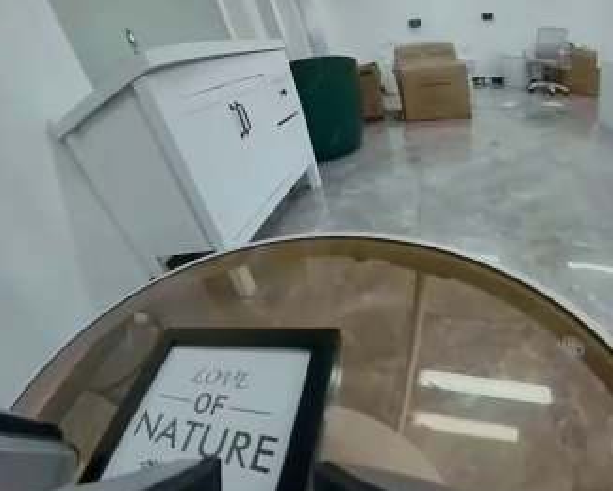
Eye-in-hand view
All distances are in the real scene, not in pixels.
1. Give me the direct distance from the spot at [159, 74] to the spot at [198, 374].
Estimated: 78.7 centimeters.
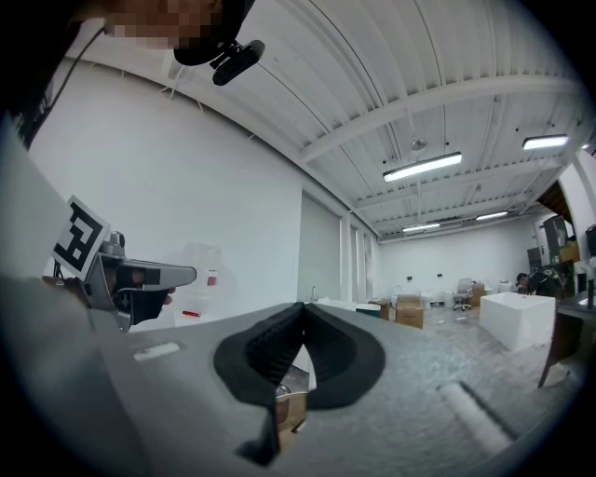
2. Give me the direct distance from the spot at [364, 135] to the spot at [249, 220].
Estimated: 179.1 centimeters.
